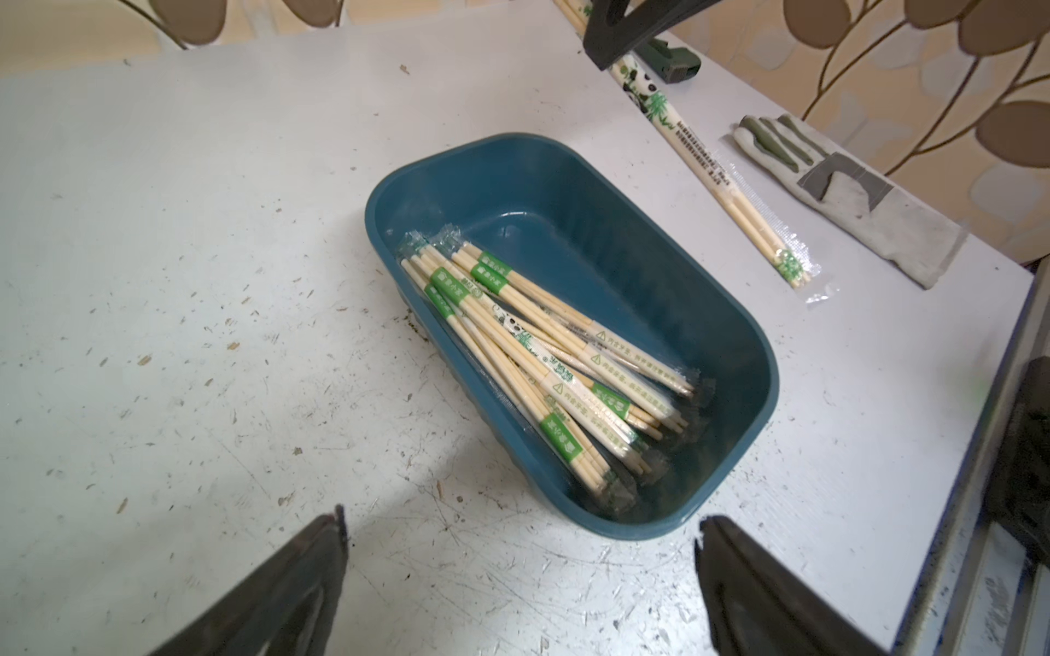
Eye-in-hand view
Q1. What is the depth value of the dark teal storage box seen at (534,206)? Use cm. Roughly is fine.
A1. 33

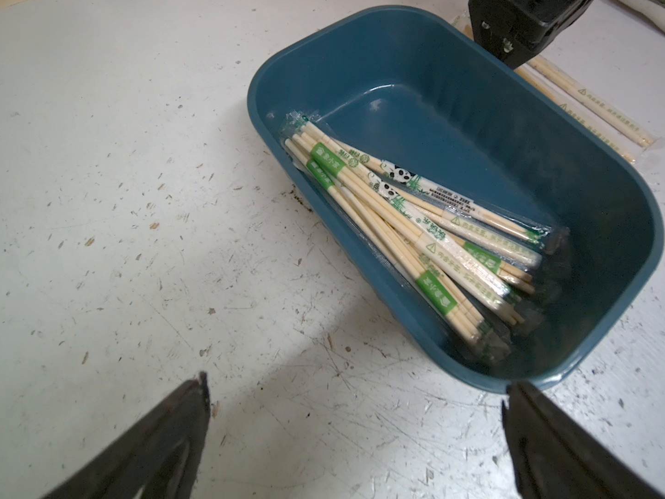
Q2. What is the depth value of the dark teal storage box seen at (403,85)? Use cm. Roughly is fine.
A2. 30

